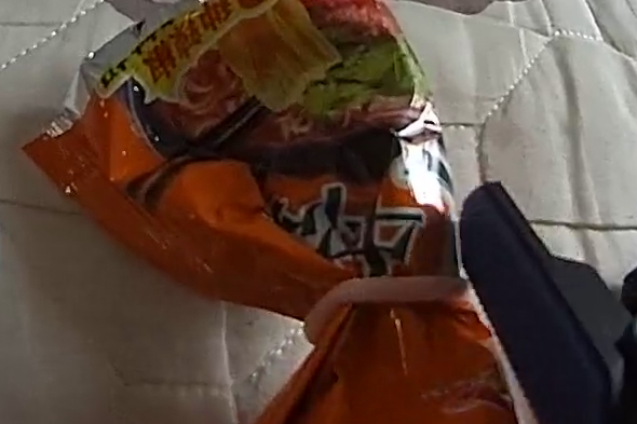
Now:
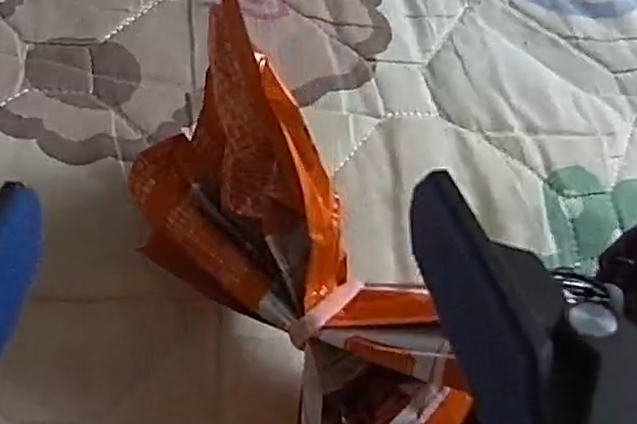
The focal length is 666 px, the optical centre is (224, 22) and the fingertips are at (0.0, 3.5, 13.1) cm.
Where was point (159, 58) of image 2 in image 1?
out of view
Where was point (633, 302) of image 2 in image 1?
out of view
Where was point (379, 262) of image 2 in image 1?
[556, 197]
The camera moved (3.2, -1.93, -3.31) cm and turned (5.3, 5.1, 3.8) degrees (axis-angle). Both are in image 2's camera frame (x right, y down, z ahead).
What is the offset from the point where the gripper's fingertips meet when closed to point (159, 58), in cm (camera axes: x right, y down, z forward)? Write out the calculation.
Same point in image 1: out of view, so can't triangulate
Depth by eye: about 24.7 cm
Right of the camera = (x - centre x) * depth / focal length = (159 - 224) * 24.7 / 666 = -2.4 cm
Down from the camera = (y - centre y) * depth / focal length = (58 - 22) * 24.7 / 666 = 1.3 cm
Offset = (right, down, depth) - fingertips = (-2.4, 1.3, 24.7) - (0.0, 3.5, 13.1) = (-2.4, -2.2, 11.6) cm
Would the fingertips close on that exact spot? no
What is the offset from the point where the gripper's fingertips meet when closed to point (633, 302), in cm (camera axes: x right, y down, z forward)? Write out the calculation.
Same point in image 1: out of view, so can't triangulate
Depth by eye: about 17.4 cm
Right of the camera: about 13.4 cm
Down from the camera: about 9.2 cm
Offset = (right, down, depth) - fingertips = (13.4, 9.2, 17.4) - (0.0, 3.5, 13.1) = (13.4, 5.7, 4.3) cm
Would the fingertips close on that exact spot? no
